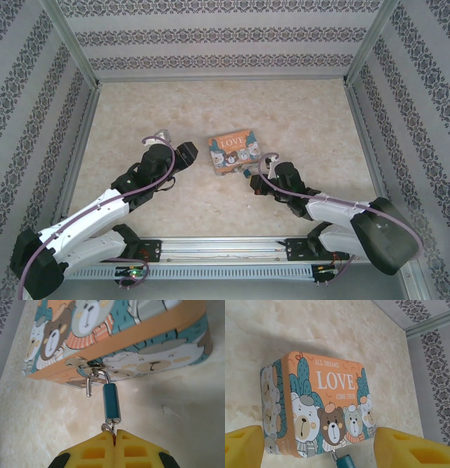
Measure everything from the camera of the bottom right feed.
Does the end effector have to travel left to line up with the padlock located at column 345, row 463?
No
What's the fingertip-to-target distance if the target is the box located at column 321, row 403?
16.6 centimeters from the fingertips.
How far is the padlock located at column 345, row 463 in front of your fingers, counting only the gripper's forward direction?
About 13.9 centimeters along the axis.
